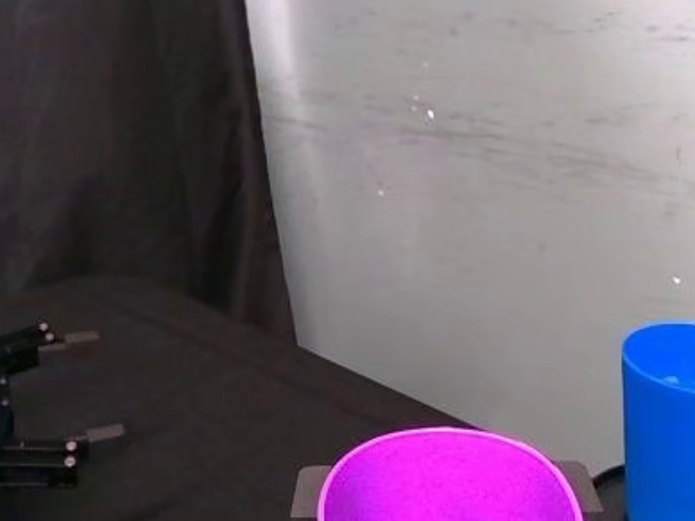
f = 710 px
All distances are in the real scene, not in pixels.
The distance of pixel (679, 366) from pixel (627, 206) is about 44.9cm.
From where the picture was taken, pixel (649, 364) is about 30.0cm away.
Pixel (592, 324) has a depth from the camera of 78.9cm.
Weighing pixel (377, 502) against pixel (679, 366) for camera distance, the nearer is pixel (377, 502).
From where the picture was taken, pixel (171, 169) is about 89.1cm away.
